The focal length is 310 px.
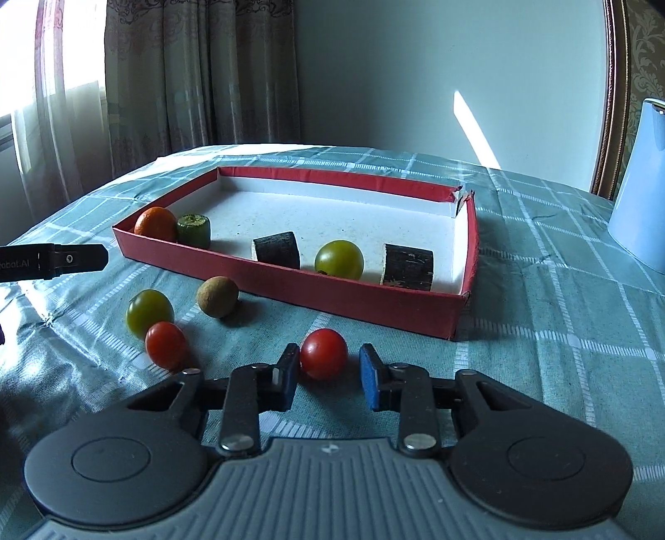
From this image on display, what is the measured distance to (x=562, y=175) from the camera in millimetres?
742

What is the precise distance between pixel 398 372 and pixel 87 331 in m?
0.22

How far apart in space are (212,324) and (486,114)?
1028 mm

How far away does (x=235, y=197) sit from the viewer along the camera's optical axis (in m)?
0.37

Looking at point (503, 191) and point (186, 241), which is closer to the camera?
point (186, 241)

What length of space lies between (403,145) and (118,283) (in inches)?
42.30

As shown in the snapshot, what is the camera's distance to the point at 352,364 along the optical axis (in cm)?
16.4

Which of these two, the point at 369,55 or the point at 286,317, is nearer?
the point at 286,317

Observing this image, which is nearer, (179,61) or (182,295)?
(182,295)

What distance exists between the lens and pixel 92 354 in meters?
0.16

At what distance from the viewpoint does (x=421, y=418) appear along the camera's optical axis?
0.212 ft

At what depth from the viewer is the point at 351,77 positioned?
103.0 cm

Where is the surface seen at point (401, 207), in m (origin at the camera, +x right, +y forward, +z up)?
(0.078, 0.323, 0.075)

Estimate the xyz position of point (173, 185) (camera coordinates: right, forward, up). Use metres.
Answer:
(-0.251, 0.442, 0.147)

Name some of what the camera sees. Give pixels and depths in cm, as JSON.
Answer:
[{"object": "brown round fruit", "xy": [217, 296], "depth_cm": 18.5}, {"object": "bench", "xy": [540, 315], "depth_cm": 18.7}, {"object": "red box", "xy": [291, 287], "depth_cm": 19.2}, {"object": "green tomato", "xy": [149, 312], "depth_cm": 16.5}]

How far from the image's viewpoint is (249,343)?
7.03 inches

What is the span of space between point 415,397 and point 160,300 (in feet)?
0.53

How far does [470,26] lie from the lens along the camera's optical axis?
683 mm
